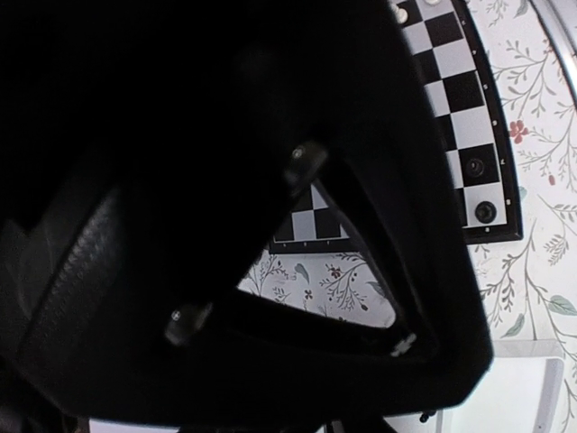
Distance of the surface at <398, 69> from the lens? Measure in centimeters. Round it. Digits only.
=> 3
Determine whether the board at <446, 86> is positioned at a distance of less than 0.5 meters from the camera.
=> Yes.
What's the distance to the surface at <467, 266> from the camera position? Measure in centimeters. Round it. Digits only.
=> 4
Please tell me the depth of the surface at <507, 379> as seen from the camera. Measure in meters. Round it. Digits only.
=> 0.20
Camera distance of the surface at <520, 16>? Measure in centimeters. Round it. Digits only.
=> 18
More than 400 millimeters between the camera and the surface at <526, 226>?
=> No.
